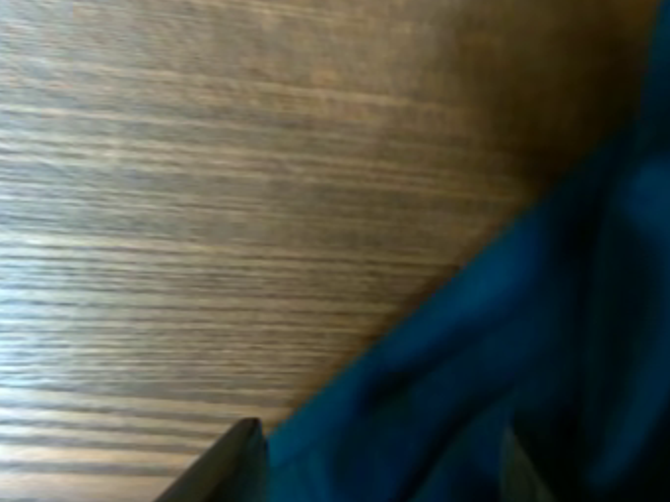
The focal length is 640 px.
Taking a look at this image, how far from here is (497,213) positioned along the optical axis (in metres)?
0.142

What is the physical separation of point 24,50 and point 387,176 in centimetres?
7.3

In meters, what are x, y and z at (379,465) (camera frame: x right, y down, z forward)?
(0.011, 0.052, 0.158)

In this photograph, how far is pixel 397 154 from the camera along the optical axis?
135 mm

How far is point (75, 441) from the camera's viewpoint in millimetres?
155

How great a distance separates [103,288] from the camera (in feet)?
0.460

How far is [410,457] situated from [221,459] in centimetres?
8.6

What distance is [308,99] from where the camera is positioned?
12.8 cm

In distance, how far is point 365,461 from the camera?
15.8 centimetres

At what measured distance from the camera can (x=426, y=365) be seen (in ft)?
0.503

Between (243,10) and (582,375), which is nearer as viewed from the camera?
(243,10)

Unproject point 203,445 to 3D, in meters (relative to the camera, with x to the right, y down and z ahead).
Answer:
(-0.031, 0.047, 0.159)

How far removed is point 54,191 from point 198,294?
0.035 m

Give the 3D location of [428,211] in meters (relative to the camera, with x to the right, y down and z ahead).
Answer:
(0.021, -0.009, 0.140)

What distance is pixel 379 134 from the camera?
5.22 inches

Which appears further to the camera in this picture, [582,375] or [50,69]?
[582,375]

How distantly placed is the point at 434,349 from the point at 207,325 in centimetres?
5.3

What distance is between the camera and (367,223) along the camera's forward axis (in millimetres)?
140

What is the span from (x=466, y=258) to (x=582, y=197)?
0.098ft

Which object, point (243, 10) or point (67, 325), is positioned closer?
point (243, 10)

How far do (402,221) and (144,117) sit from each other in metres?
0.057
